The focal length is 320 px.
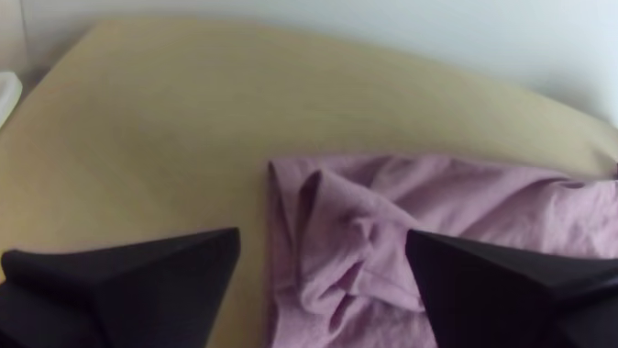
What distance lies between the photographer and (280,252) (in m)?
0.166

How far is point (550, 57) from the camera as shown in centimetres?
43.7

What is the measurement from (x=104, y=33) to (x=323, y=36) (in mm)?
267

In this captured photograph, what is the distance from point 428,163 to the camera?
8.27 inches

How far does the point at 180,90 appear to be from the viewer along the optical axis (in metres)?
0.243

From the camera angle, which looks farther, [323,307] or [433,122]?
[433,122]

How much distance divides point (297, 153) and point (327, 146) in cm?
2.4

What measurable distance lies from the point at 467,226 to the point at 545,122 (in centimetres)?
25.3

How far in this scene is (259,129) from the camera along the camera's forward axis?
228 millimetres

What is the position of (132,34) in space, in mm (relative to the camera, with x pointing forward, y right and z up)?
(294, -203, 154)

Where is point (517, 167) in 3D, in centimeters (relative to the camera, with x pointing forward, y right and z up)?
(22.6, 17.6, 0.3)

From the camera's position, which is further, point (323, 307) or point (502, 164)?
point (502, 164)

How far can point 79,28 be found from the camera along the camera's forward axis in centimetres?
43.7

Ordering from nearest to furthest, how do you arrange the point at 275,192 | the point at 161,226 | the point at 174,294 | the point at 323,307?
the point at 174,294 → the point at 323,307 → the point at 161,226 → the point at 275,192

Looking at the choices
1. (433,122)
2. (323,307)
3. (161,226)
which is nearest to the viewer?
(323,307)

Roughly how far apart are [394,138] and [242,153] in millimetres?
119

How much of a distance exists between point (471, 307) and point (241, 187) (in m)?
0.156

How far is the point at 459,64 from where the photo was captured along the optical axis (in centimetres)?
47.8

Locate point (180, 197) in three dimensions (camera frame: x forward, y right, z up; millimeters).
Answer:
(182, -79, -15)

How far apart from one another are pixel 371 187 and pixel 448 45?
390mm

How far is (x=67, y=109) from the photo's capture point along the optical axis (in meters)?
0.211

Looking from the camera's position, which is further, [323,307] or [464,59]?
[464,59]

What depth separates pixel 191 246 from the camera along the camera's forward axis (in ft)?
0.252
